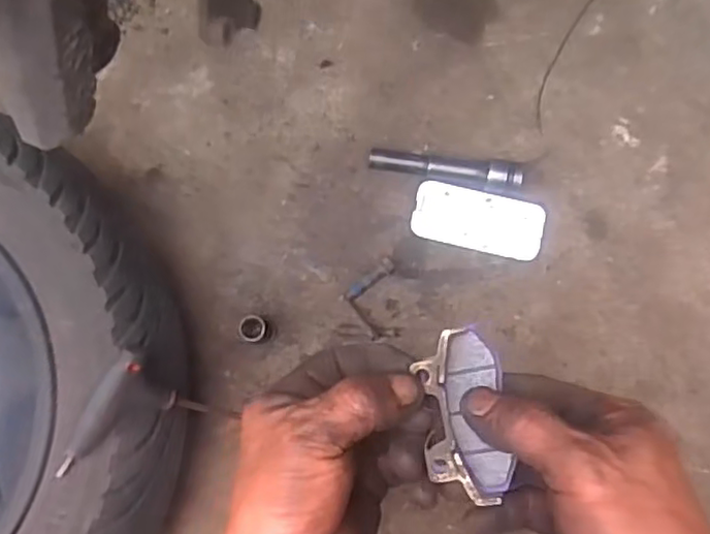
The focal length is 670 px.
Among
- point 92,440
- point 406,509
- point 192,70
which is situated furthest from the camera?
point 192,70

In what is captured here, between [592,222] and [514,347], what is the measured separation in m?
0.109

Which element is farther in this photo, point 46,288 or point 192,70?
point 192,70

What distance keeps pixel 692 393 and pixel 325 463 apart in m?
0.315

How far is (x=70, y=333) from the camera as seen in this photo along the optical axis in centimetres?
37.9

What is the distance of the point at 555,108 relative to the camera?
1.627 ft

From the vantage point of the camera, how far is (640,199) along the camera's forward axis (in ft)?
1.582

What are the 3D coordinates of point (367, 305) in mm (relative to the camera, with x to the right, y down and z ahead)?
(9, 27, 470)

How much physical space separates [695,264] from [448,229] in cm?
18.0

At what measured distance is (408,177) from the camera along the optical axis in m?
0.483

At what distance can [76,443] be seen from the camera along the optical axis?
35.6cm

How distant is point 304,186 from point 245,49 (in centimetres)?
11.4

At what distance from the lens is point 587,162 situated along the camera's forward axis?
48.9cm

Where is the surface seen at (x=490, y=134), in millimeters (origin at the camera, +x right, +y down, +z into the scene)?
(100, -97, 489)

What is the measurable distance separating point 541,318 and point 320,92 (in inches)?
8.99

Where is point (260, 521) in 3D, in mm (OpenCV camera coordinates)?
(-38, 103, 269)

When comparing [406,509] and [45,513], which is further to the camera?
[406,509]

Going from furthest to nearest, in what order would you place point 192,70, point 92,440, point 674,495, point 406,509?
point 192,70 → point 406,509 → point 92,440 → point 674,495

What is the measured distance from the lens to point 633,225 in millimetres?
478

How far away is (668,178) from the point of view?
0.487 metres

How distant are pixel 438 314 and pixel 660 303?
0.521ft

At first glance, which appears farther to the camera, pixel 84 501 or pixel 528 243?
pixel 528 243

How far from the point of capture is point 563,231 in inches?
18.77
